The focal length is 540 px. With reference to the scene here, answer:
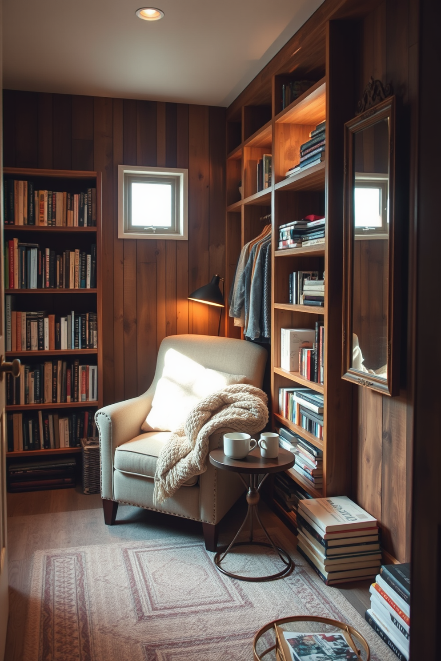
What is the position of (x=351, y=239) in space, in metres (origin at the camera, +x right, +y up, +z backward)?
(0.54, 0.38, -2.26)

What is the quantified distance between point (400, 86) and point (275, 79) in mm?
1076

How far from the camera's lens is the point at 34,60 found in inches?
119

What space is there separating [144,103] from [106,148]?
1.34 feet

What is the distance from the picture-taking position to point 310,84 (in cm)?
279

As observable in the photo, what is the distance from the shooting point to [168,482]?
2527 millimetres

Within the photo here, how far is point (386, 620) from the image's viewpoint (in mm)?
1857

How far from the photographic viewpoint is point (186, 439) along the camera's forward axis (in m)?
2.65

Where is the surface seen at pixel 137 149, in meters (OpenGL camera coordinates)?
(-0.56, 1.23, -3.69)

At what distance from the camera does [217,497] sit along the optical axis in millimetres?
2518

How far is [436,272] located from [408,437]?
147 centimetres

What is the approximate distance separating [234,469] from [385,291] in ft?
3.09

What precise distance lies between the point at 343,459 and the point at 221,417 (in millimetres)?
587

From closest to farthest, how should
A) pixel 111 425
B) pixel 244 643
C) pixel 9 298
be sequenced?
pixel 244 643
pixel 111 425
pixel 9 298

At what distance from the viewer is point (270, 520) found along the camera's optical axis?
9.39ft

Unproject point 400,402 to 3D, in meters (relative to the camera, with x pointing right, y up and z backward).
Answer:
(0.69, -0.28, -2.09)

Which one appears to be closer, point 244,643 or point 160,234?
point 244,643

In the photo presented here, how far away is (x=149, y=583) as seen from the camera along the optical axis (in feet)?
7.38

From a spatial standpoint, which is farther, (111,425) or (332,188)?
(111,425)

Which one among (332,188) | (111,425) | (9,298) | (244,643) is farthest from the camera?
(9,298)

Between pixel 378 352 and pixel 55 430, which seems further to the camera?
pixel 55 430

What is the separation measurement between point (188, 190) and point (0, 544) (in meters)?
2.72

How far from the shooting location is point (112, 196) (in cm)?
365
